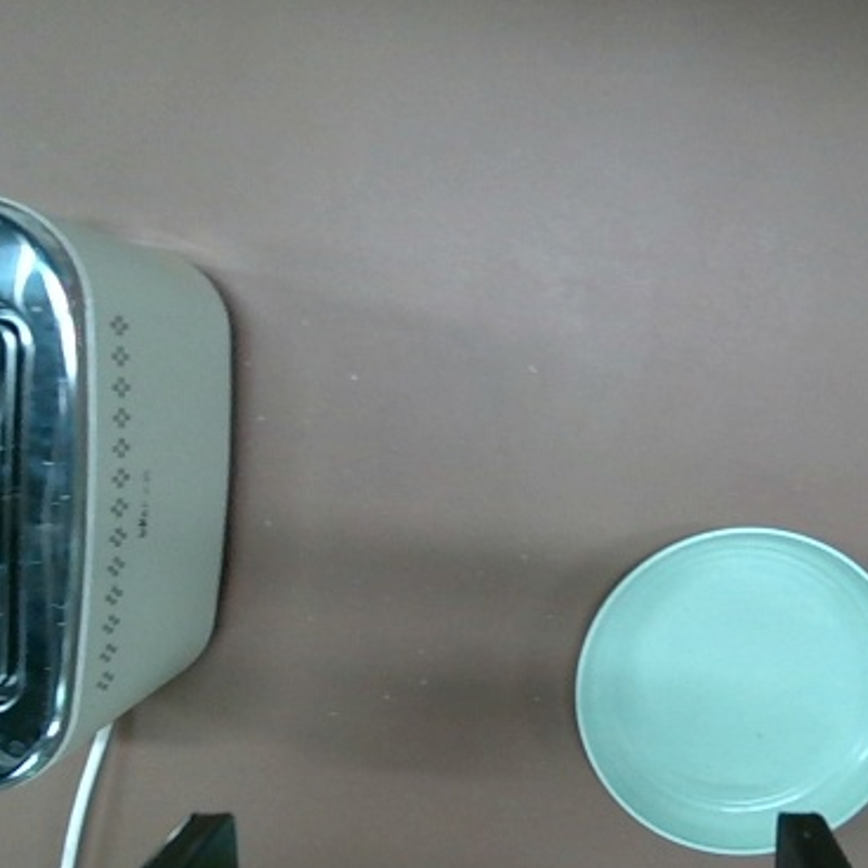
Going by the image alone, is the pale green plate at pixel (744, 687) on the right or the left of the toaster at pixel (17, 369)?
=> right
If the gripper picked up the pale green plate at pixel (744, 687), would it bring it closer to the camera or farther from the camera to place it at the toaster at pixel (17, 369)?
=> closer
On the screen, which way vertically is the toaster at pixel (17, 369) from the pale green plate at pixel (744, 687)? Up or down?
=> up
